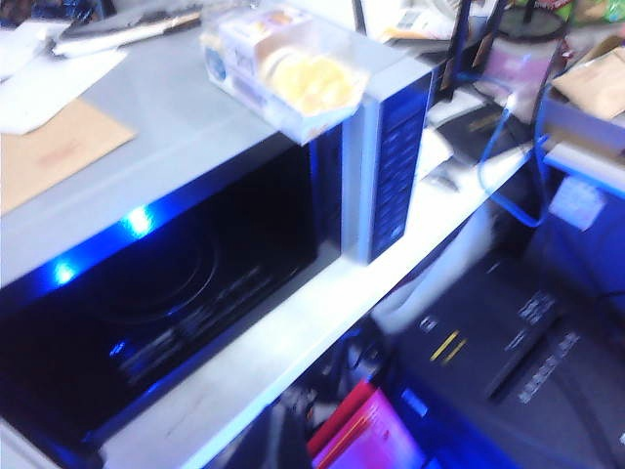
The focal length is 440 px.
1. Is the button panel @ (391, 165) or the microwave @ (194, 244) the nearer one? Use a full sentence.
In the comparison between the button panel @ (391, 165) and the microwave @ (194, 244), the closer to the camera is the button panel.
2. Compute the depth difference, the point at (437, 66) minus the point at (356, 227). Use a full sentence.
The range offset of the point at (437, 66) beyond the point at (356, 227) is 7.8 in.
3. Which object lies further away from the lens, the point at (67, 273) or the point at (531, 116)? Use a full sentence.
Between the point at (67, 273) and the point at (531, 116), the greater distance from the camera belongs to the point at (531, 116).
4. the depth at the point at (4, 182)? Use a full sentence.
From the viewpoint of this photo, the point at (4, 182) is 12.3 in away.
